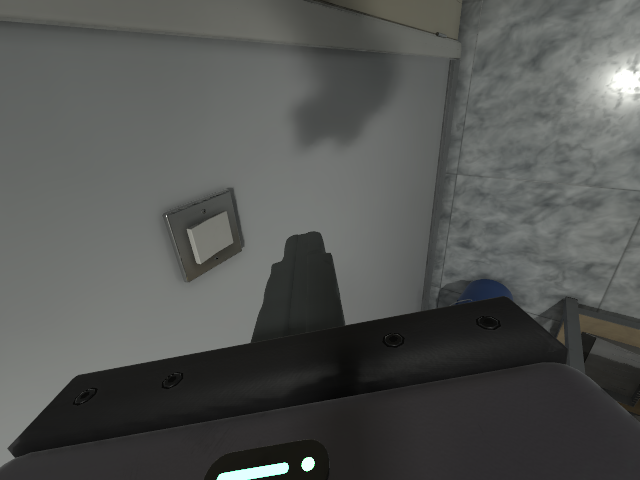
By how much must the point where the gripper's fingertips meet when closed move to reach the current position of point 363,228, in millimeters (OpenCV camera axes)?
(115, -35, 562)

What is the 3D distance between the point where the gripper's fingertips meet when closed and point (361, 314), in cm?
71.8

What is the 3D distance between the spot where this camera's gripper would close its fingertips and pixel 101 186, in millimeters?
205

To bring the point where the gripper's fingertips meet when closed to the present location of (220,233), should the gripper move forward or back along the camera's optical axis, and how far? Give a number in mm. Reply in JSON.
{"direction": "forward", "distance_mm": 177}

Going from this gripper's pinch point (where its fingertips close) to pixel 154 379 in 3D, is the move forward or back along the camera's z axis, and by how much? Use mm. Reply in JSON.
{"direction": "back", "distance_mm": 116}

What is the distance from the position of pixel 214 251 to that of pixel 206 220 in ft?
0.131

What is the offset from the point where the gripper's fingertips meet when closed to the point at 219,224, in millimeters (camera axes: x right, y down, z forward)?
(-111, -25, 173)

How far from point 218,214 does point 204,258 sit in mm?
54

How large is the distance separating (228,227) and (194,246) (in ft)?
0.173

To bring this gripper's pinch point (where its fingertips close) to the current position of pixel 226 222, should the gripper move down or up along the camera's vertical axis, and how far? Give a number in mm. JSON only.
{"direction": "up", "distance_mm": 28}

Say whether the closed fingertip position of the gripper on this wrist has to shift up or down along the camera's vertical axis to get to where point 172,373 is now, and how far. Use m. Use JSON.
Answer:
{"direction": "down", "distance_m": 0.024}

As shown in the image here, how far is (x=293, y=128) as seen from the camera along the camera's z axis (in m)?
0.455

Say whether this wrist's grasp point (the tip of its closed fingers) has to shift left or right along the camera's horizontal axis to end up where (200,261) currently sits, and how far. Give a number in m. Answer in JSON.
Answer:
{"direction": "left", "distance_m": 0.127}

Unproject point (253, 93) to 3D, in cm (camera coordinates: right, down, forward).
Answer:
(-8.3, -18.3, 37.8)

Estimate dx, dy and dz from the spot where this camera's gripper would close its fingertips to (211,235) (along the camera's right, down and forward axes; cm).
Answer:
(-11.8, -1.2, 16.6)

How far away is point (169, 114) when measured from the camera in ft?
0.978

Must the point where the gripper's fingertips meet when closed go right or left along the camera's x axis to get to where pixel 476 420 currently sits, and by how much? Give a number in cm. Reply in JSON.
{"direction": "right", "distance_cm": 3.2}

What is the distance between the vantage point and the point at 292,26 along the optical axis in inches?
15.38

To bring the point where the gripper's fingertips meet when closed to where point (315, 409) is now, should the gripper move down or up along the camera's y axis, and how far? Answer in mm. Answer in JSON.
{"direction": "down", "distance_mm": 23}

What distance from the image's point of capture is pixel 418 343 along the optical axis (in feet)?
0.210
